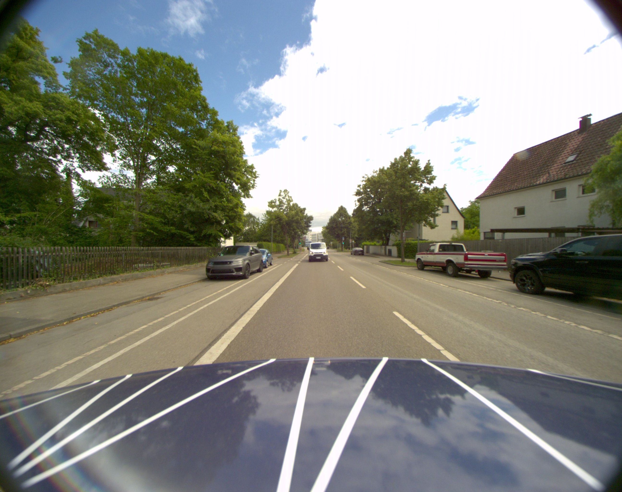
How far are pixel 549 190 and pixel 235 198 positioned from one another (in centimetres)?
2438

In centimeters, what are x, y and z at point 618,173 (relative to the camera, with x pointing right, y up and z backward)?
(1437, 351, -1024)

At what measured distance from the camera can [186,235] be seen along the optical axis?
15647mm

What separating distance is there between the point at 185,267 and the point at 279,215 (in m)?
21.3

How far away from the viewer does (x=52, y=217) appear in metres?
16.4

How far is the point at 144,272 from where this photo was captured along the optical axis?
10460 millimetres

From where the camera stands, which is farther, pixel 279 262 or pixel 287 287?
pixel 279 262

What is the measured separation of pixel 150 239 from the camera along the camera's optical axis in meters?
15.9

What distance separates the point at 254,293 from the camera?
8.11 m

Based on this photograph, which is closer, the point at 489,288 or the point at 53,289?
the point at 53,289

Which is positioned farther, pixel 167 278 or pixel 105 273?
pixel 167 278

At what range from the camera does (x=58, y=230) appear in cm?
1585

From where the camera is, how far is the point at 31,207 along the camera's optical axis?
18.7 metres

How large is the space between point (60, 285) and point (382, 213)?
3724 centimetres

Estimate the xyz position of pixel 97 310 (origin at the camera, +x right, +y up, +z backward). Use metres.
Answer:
(-5.76, -1.66, -5.84)

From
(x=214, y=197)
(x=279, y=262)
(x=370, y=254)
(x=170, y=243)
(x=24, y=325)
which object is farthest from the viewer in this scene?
(x=370, y=254)

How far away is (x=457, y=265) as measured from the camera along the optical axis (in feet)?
35.5

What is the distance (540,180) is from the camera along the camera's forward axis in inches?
667

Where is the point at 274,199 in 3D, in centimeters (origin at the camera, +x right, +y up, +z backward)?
(-612, 800, -3586)

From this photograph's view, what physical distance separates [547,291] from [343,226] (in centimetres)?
5415

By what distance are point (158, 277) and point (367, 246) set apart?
4414cm

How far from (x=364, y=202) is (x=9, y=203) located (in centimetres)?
3896

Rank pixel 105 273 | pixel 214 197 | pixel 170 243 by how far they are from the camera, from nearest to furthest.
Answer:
pixel 105 273, pixel 170 243, pixel 214 197
